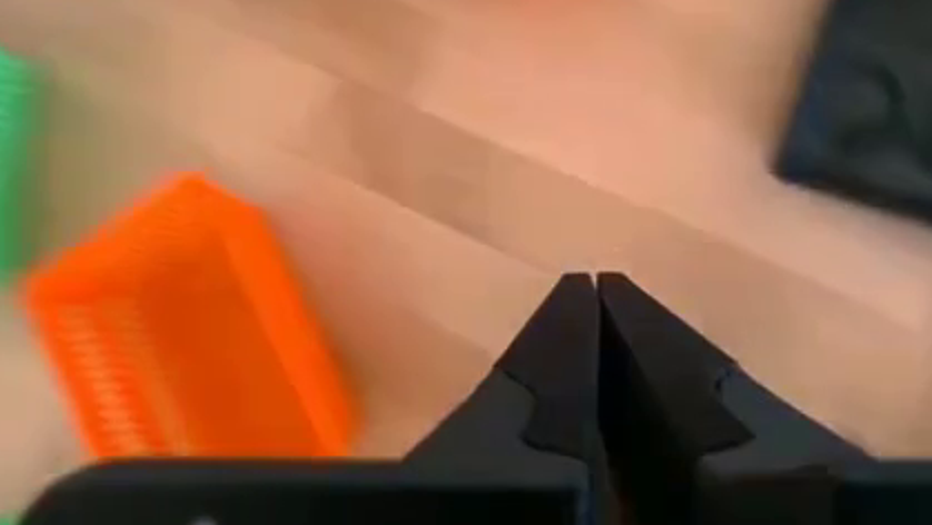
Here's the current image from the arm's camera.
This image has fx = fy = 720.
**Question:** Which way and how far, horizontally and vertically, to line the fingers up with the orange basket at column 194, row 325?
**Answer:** Left 7.4 in and down 6.1 in.

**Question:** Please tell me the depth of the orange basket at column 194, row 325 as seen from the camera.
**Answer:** 15.1 in.

